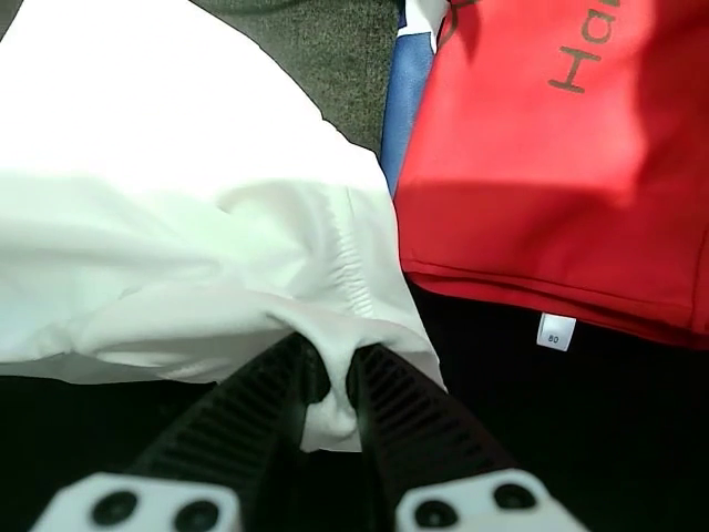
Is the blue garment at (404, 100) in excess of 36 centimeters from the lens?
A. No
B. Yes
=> A
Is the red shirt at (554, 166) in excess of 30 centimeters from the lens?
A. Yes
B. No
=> B
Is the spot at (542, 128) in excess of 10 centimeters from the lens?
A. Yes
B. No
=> A
